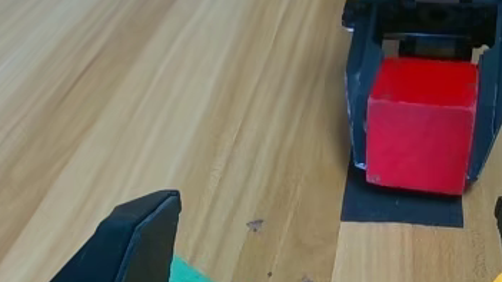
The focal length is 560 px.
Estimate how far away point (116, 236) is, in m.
0.096
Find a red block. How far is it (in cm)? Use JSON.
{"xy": [421, 115], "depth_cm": 20.9}
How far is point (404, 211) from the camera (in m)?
0.232
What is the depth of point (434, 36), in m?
0.250
